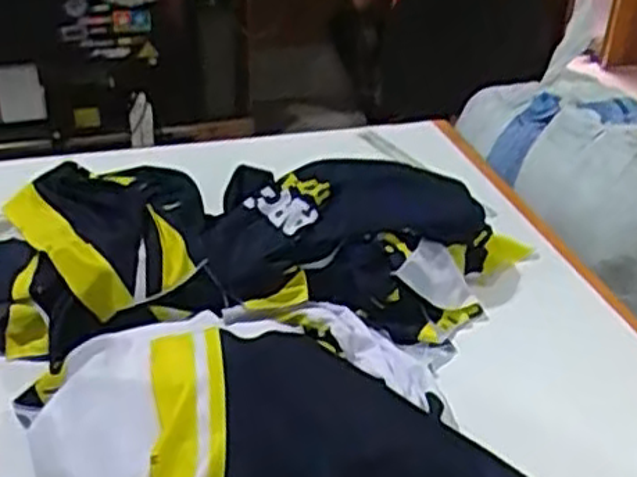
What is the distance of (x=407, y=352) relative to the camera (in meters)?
0.900

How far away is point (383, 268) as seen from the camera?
917mm

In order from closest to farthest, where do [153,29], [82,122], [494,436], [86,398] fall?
[86,398] → [494,436] → [153,29] → [82,122]

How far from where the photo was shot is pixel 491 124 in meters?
1.254

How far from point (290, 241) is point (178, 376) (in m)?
0.252

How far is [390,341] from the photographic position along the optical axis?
0.909m

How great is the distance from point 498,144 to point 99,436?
755 millimetres

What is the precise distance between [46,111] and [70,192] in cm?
189.6

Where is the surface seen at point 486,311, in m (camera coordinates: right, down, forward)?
(0.192, 0.083, 0.978)

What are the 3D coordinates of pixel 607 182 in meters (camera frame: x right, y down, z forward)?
(0.375, -0.073, 1.110)

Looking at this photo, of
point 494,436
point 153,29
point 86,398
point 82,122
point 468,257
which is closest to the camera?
point 86,398

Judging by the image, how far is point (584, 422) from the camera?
89.3 centimetres

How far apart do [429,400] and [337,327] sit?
0.128 meters

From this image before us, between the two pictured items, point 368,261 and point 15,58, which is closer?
point 368,261

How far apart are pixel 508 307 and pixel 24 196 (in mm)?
605

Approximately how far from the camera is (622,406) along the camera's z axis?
0.910m

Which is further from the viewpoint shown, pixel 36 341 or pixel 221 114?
pixel 221 114

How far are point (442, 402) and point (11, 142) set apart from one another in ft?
6.718

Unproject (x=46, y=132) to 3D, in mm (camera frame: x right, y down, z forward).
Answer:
(-739, -289, 2349)

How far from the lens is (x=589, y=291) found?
1.053m

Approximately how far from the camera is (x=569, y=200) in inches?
44.45

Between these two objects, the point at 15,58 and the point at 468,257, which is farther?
the point at 15,58

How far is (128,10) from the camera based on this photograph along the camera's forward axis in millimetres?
1852
